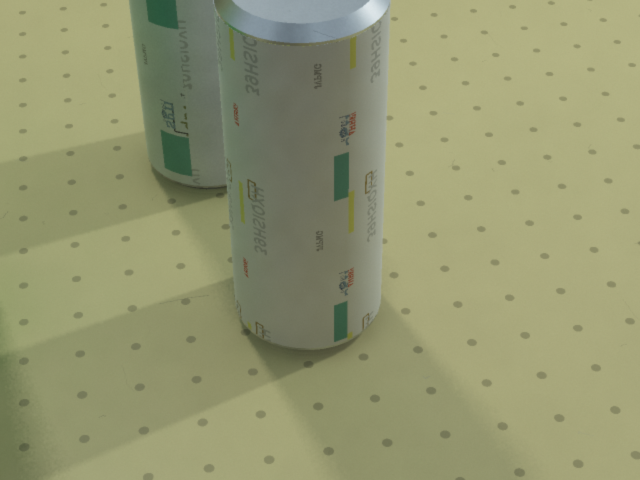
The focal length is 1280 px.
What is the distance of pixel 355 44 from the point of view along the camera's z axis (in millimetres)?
371

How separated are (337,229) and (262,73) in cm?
6.4

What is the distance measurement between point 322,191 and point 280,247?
28 millimetres

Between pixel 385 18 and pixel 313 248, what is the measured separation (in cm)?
8.1

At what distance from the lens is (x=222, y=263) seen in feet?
1.60

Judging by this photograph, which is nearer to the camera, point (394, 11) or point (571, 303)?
point (571, 303)

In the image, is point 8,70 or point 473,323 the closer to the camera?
point 473,323

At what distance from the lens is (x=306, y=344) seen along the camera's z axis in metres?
0.45

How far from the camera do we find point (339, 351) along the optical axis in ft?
1.49

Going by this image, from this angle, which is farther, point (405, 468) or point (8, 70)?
point (8, 70)

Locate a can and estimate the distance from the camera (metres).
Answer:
[305, 163], 0.393 metres

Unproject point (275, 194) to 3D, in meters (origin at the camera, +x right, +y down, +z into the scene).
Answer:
(-0.014, -0.014, 0.403)

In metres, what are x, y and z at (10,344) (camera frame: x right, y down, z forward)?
(-0.110, 0.037, 0.457)

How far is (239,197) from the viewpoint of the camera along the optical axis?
41.6 cm

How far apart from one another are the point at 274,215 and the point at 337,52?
64 mm

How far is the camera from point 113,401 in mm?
436

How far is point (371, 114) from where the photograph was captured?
1.291 feet

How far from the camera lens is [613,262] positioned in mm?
487
